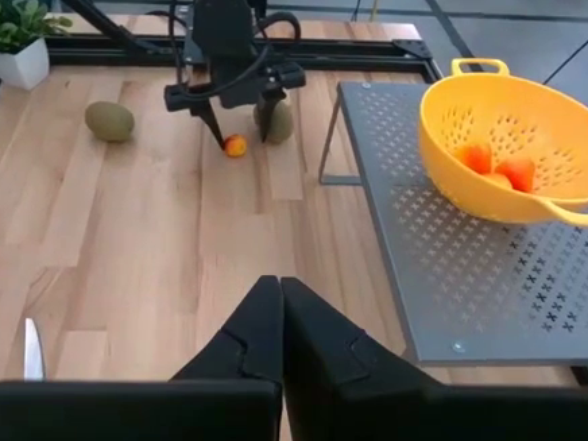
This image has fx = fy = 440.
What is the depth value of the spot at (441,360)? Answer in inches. 12.1 inches
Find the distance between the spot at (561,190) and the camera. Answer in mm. 384 millimetres
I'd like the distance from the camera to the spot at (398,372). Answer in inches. 2.5 inches
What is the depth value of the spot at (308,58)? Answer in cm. 79.0 centimetres
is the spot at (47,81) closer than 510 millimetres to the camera no
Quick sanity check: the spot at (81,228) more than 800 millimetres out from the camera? no
